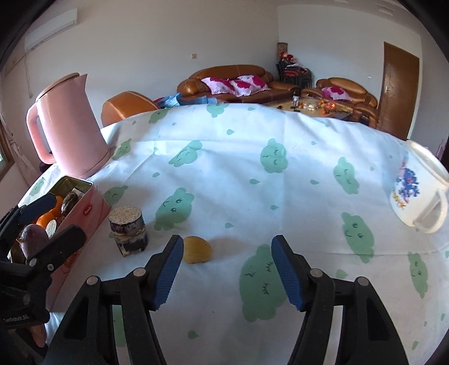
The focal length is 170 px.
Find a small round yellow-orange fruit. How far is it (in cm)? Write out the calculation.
Pixel: (197, 248)
Endpoints: (197, 236), (197, 263)
Size in the image = 263 - 236 = 27 px
Real size ~ 2.3 cm
Depth = focal length * real size / size in the image = 170 * 2.3 / 27 = 14.5 cm
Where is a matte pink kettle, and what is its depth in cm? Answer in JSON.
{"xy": [87, 143], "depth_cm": 26.2}
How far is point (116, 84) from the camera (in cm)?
160.0
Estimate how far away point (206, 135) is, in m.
0.295
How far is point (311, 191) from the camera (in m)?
0.206
